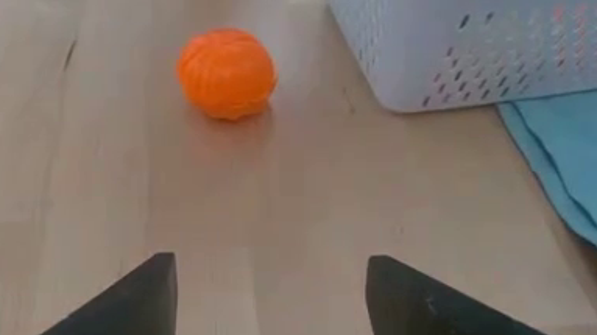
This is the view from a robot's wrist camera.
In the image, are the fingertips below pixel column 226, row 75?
Yes.

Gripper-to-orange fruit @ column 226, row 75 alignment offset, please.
Correction is 1.1 cm to the left and 2.4 cm up.

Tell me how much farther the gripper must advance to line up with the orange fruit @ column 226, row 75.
About 16.7 cm.

